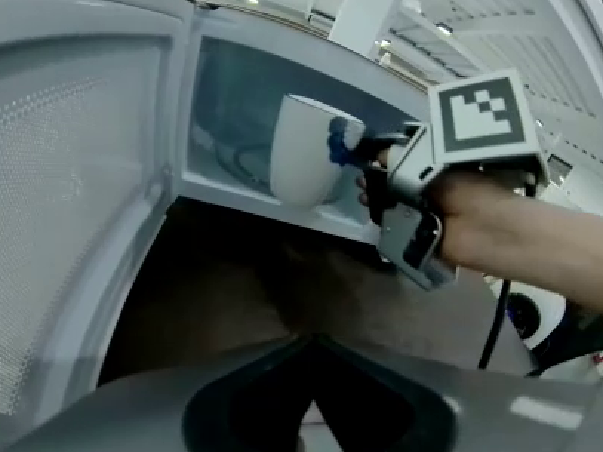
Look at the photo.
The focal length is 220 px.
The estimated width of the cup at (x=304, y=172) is 70 mm.
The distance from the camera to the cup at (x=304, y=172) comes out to 209 mm.
